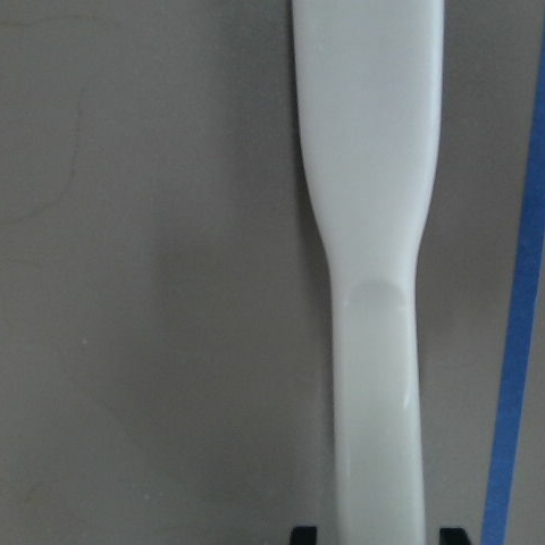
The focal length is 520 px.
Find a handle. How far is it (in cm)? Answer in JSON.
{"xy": [379, 474], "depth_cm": 17.6}
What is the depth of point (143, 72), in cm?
18.4
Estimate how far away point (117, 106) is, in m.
0.186
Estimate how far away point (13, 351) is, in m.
0.201
